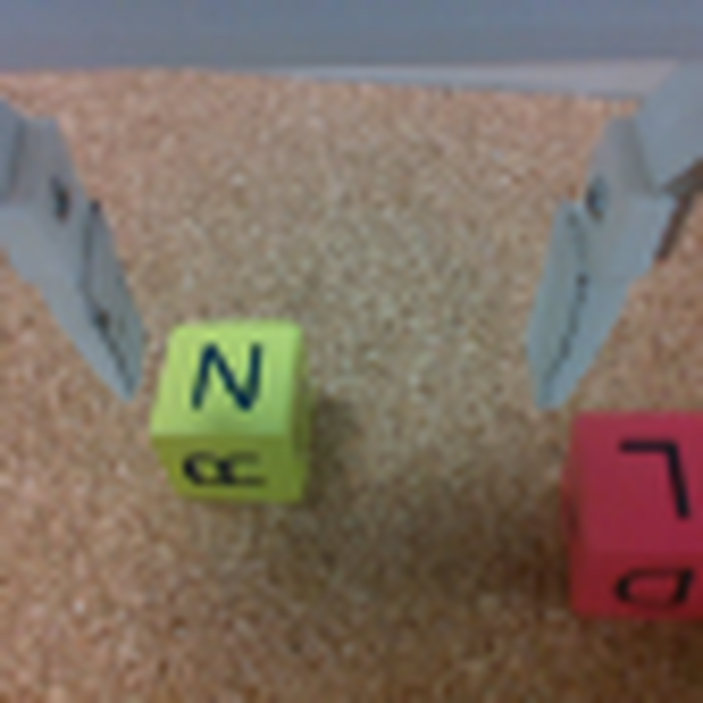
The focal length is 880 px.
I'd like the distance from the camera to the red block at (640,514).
Looks like 195 mm.

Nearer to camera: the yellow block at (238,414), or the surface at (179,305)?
The yellow block at (238,414) is nearer the lens.

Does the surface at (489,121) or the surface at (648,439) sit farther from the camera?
The surface at (489,121), by depth.

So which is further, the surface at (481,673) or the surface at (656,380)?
The surface at (656,380) sits farther back.

